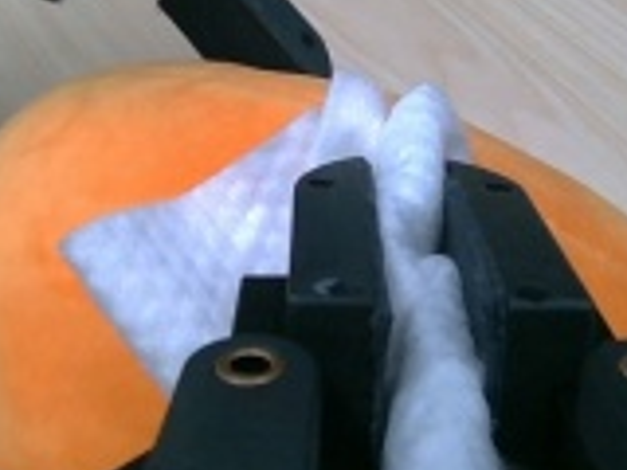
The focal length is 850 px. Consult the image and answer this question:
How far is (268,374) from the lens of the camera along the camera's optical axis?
70 millimetres

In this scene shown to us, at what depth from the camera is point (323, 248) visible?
0.271 feet

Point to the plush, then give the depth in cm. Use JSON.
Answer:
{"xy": [33, 209], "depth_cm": 11.8}

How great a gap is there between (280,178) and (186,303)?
0.025 m

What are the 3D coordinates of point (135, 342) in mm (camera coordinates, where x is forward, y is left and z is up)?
(97, 20, -12)

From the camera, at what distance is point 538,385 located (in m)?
0.076

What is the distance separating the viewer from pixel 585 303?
74mm

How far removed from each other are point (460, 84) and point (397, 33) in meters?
0.035

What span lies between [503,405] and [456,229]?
0.026 metres

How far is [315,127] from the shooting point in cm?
12.6

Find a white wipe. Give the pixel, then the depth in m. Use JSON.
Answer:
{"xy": [213, 244], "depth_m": 0.106}

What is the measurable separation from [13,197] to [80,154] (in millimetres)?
11

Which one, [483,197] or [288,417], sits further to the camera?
[483,197]

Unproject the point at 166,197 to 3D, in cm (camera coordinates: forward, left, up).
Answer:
(11.5, 2.0, 0.5)

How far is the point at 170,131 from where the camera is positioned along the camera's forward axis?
0.124 metres

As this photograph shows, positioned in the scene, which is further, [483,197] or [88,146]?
[88,146]

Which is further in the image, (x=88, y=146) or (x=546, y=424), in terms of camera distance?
(x=88, y=146)

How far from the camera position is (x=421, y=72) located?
0.293 m

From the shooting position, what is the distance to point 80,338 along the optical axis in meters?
0.101
